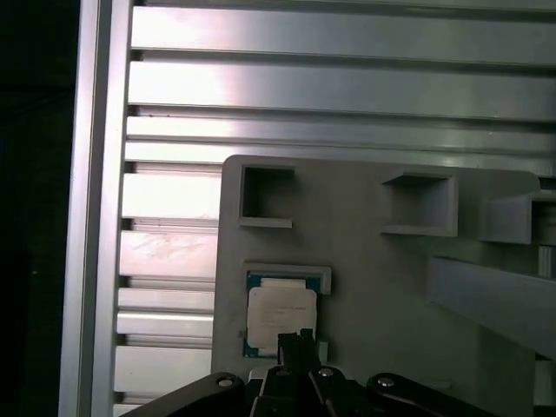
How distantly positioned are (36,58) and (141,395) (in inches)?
48.58

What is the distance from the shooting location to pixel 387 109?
9.52 inches

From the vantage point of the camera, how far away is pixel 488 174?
23.4 centimetres

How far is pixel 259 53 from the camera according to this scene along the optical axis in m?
0.24

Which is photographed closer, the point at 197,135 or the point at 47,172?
the point at 197,135

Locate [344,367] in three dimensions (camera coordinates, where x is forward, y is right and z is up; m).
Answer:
(0.230, 0.046, -0.104)

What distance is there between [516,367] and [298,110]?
230 millimetres

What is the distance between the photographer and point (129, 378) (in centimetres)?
23.6

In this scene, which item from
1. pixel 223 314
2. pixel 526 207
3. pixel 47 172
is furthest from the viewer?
pixel 47 172

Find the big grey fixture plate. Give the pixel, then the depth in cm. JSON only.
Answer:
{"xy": [373, 287], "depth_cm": 23.1}

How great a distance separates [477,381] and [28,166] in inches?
50.11

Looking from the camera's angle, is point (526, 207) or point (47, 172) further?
point (47, 172)

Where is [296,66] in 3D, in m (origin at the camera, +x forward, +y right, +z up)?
(0.243, 0.014, 0.103)

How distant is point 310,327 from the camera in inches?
8.53

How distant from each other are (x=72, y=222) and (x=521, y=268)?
0.31m

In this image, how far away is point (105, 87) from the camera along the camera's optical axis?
0.795ft

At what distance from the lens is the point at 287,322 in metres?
0.22

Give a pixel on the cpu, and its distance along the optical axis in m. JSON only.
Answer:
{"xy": [280, 313], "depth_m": 0.216}

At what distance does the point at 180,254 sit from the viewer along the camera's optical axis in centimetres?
23.9
